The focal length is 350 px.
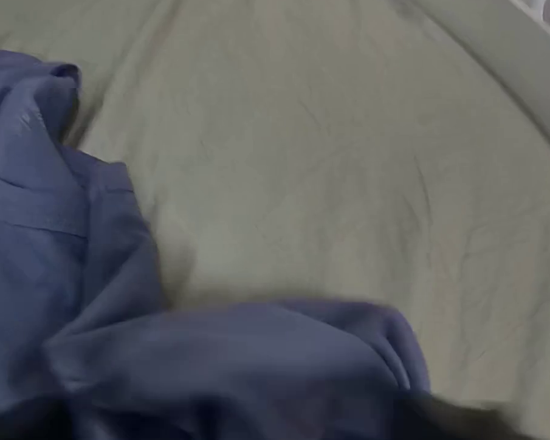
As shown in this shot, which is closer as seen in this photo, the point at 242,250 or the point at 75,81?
the point at 242,250

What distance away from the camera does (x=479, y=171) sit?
0.619 feet

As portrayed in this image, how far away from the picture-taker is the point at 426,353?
0.461 feet

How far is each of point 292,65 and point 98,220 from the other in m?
0.162

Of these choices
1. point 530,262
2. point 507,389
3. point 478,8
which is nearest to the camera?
point 507,389

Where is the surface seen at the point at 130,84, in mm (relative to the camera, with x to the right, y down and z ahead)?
(-97, -96, 216)

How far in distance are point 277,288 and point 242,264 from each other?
0.78 inches

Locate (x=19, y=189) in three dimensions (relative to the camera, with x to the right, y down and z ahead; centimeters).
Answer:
(-13.6, -1.9, 15.0)

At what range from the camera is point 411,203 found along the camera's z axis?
0.579 ft

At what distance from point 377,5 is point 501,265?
24.5 cm

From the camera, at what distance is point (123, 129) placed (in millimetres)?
196

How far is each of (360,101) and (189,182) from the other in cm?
11.9

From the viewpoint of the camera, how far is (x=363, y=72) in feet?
0.736

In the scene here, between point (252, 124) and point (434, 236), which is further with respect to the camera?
point (252, 124)

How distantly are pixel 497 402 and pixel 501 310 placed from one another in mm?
45

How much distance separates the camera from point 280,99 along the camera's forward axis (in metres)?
0.209

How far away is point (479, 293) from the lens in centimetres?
15.4

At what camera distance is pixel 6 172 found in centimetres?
15.4

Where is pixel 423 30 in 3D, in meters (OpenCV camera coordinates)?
(0.132, -0.163, 0.257)

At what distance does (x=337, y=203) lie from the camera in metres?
0.176

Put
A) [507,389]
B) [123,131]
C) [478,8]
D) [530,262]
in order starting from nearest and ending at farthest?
[507,389] < [530,262] < [123,131] < [478,8]

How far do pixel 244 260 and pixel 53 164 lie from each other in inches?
4.63

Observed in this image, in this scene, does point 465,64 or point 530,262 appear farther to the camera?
point 465,64
